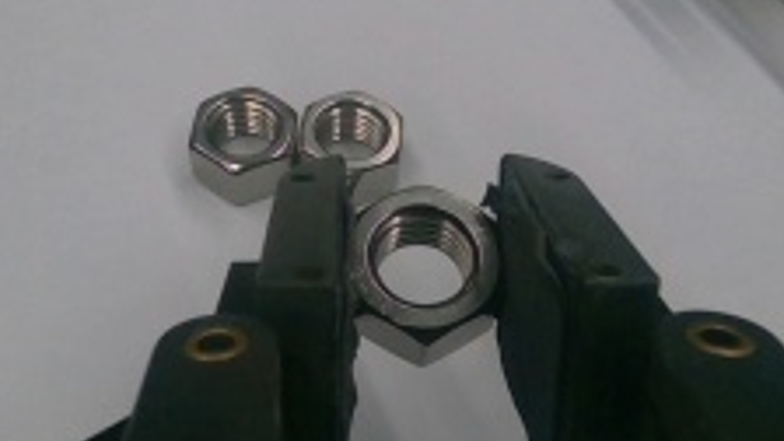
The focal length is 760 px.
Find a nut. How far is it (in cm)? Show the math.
Pixel: (243, 127)
Endpoints: (243, 89), (243, 201)
Size in pixels = 201 - 89 = 112 px
Actual size ≈ 2.3 cm
Distance from the camera = focal length * actual size / size in pixels = 760 * 2.3 / 112 = 15.6 cm
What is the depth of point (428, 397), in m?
0.136
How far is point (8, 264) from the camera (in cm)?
14.6
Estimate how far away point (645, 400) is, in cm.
7.4
